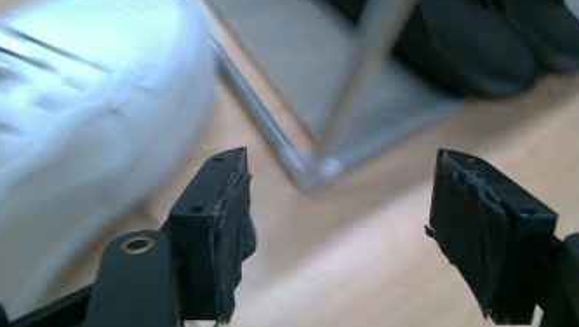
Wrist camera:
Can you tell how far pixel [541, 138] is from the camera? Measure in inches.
11.6in
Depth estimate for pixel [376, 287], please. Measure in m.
0.202m
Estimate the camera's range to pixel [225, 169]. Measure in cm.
9.4cm
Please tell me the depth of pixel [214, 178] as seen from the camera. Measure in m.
0.089m
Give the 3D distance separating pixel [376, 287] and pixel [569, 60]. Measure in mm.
252mm
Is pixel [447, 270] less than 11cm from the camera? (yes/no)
no
